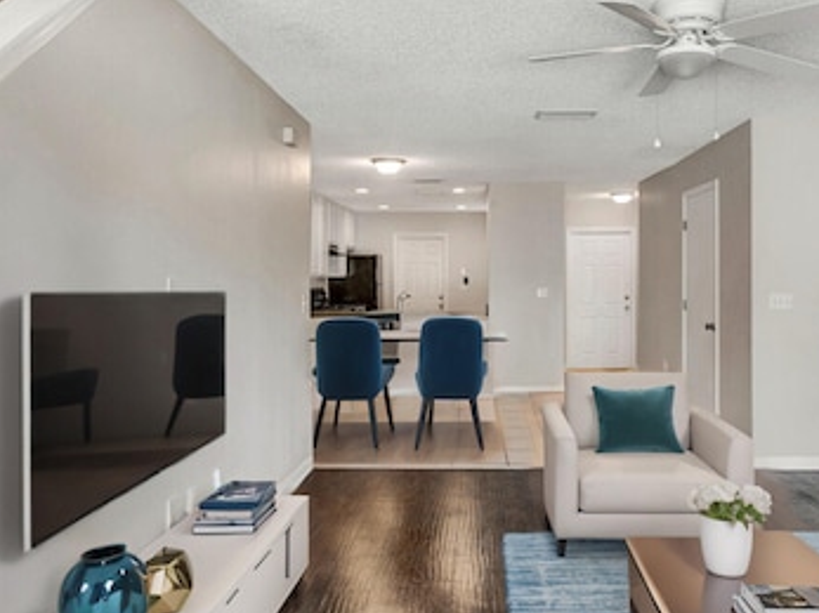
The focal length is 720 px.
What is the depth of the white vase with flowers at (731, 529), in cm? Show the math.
Opposite edges: (729, 480), (729, 579)
Physical span ~ 34.0 cm
Span in pixels = 579 - 480 = 99 px
Distance = focal length * physical span / span in pixels = 720 * 34.0 / 99 = 247.3 cm
